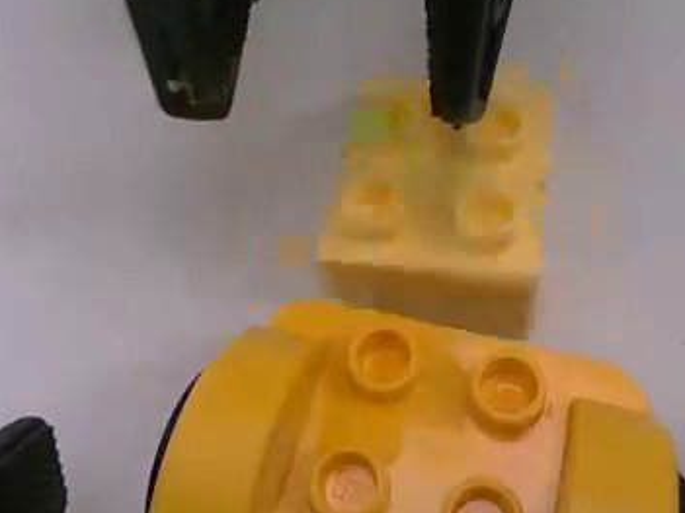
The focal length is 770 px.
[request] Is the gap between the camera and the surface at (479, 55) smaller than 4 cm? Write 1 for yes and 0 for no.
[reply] 0
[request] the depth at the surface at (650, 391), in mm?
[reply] 116 mm
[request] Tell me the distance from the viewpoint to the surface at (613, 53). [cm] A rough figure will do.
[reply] 15 cm
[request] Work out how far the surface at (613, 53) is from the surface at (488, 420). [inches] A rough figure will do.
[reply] 4 in
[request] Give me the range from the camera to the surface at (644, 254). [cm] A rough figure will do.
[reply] 13 cm
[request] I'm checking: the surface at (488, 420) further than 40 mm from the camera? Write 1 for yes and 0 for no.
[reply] 1
